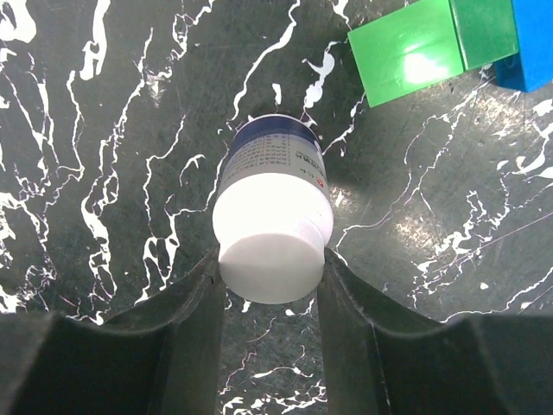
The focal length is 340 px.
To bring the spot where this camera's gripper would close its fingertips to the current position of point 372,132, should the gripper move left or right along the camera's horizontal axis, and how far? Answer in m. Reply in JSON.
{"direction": "right", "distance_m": 0.053}

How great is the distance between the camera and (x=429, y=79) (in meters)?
0.137

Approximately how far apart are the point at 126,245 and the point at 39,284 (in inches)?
4.47

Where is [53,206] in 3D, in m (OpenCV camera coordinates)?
(-0.170, -0.004, 0.255)

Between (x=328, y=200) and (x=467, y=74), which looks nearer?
(x=328, y=200)

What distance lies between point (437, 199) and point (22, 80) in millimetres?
268

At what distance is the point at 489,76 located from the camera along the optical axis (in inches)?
6.28

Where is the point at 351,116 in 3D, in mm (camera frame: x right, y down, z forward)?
(40, -51, 181)

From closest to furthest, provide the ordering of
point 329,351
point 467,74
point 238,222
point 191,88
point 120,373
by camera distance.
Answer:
point 120,373 → point 329,351 → point 238,222 → point 467,74 → point 191,88

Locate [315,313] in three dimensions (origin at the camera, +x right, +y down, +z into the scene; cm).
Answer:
(2.8, 7.3, 24.0)

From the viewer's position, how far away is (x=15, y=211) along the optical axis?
0.266 metres

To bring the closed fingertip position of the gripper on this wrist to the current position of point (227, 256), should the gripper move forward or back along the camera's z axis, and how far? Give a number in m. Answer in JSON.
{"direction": "back", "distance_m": 0.029}

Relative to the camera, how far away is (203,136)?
20.5cm

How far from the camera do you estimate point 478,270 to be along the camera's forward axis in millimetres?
200

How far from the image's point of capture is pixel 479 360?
0.107ft

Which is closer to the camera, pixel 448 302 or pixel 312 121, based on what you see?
pixel 312 121

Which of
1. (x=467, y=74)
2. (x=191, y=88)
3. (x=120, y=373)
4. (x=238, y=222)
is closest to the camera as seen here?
(x=120, y=373)

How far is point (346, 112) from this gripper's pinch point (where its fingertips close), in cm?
8.8

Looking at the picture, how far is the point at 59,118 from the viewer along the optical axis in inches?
8.76

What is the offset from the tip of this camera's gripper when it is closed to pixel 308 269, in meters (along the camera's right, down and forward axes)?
(0.013, 0.001, -0.028)

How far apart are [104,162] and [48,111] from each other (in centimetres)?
4.8

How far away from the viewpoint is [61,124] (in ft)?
0.734

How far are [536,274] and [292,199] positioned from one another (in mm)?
164

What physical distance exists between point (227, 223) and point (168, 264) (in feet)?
0.466

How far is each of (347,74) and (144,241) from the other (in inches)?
7.05

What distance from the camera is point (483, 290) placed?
8.05 inches

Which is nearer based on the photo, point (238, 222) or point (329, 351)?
point (329, 351)
